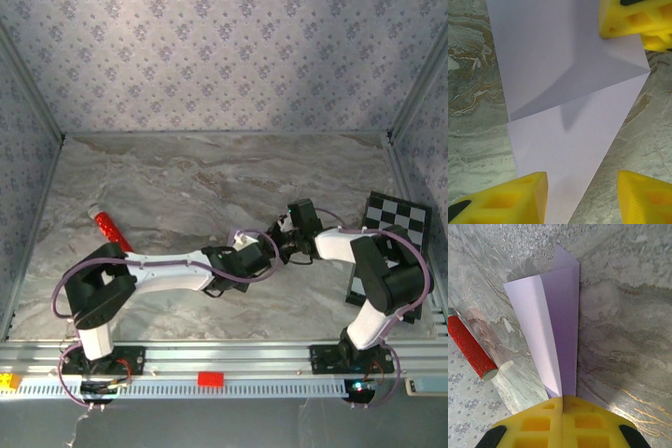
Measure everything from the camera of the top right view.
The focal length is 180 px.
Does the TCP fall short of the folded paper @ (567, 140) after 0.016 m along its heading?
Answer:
yes
